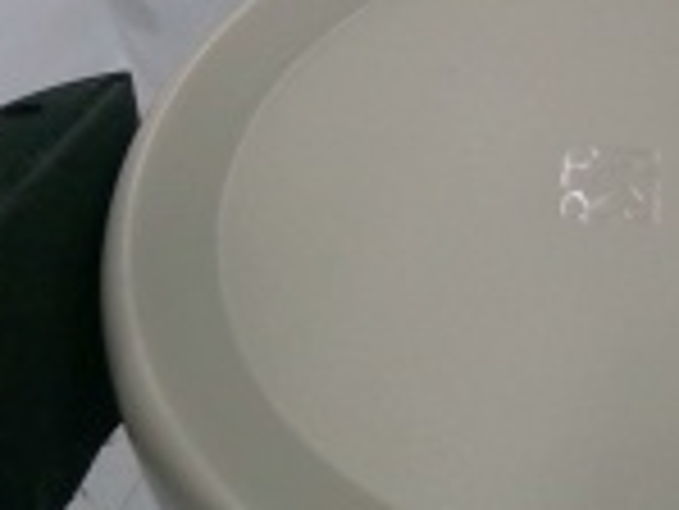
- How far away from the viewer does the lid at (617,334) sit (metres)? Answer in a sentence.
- Seen from the camera, the lid at (617,334) lies at a depth of 0.071 m.
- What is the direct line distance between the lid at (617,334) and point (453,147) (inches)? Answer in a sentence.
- Point (453,147) lies at a distance from the lid at (617,334) of about 0.8 in.
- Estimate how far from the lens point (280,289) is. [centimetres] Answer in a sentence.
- In camera coordinates, point (280,289) has a depth of 7.8 cm.
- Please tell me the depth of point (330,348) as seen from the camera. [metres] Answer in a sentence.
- Along the camera's viewing axis, point (330,348) is 0.074 m out.
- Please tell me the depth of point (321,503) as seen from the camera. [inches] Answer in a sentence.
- Looking through the camera, point (321,503) is about 2.7 in away.
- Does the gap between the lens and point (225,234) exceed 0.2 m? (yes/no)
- No.
